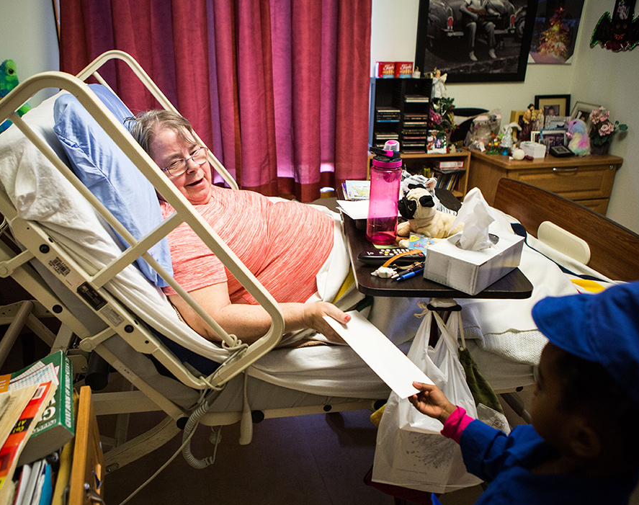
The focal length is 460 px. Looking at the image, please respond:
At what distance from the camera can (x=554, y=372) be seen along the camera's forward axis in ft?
2.01

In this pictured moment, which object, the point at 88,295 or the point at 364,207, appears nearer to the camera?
the point at 88,295

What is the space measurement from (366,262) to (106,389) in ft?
4.74

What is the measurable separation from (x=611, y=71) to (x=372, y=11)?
1.74m

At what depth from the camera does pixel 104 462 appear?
127 cm

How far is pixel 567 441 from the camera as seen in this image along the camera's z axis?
2.02 ft

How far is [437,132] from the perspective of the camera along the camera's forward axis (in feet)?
10.1

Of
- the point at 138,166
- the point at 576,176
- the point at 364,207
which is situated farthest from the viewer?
the point at 576,176

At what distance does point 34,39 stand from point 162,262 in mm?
1971

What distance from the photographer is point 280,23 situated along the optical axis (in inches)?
102

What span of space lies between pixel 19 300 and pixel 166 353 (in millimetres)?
1131

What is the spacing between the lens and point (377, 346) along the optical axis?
117cm

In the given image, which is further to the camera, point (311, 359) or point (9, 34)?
point (9, 34)

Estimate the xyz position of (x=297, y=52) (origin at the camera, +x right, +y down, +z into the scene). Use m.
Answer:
(-0.12, -1.13, 2.60)

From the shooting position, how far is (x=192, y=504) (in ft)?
4.95

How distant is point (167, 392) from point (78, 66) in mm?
1886

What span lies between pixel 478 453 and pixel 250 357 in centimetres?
57

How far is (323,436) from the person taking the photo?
181cm

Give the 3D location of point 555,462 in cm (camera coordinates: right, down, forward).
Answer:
(36, 32, 69)

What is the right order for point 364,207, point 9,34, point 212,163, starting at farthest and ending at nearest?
1. point 9,34
2. point 212,163
3. point 364,207

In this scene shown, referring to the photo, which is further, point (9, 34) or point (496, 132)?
point (496, 132)

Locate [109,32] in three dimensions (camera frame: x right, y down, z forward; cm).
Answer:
(-108, -113, 235)

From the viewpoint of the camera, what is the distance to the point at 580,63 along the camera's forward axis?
3374mm
